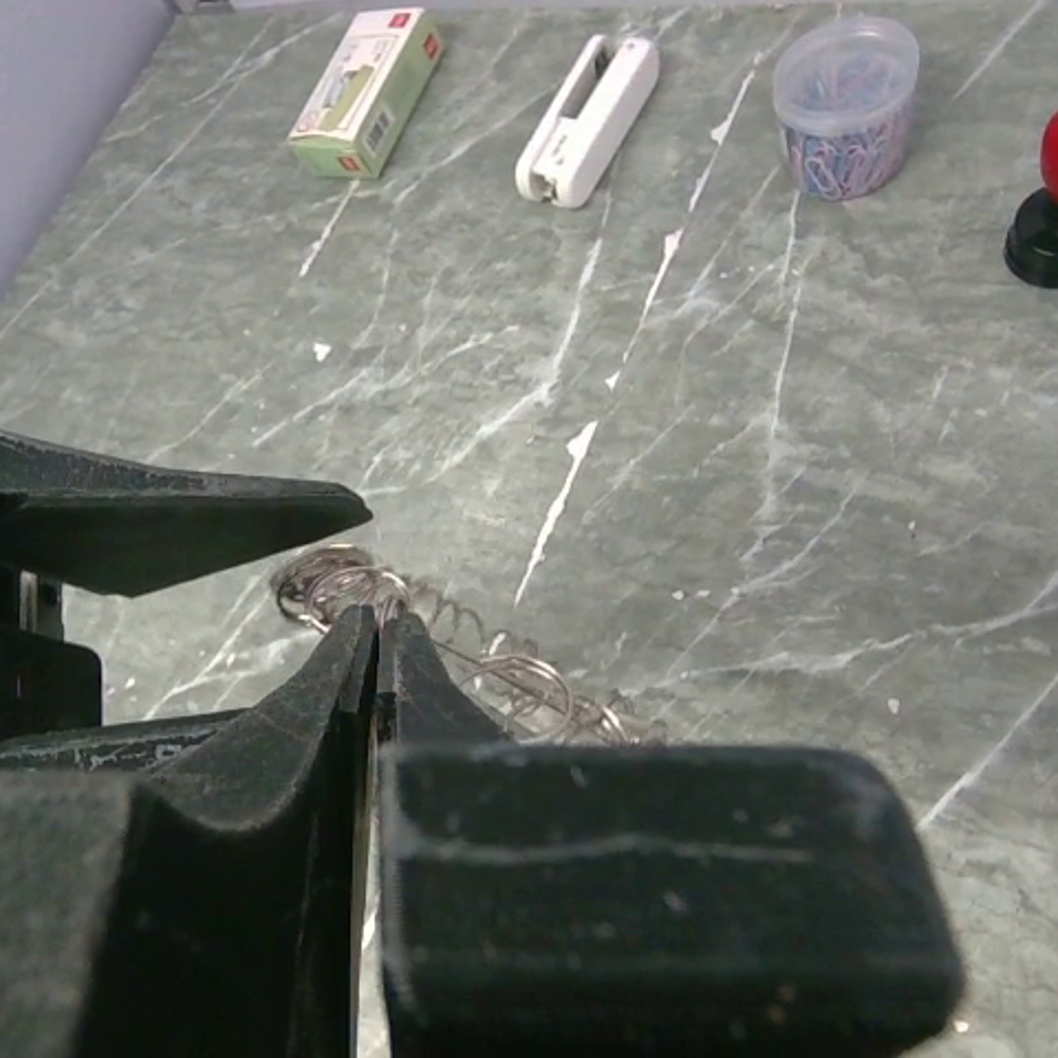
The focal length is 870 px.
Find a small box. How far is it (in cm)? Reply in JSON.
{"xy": [349, 126], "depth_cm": 53.2}
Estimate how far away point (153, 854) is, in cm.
3.6
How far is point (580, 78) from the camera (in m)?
0.483
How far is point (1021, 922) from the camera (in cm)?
29.3
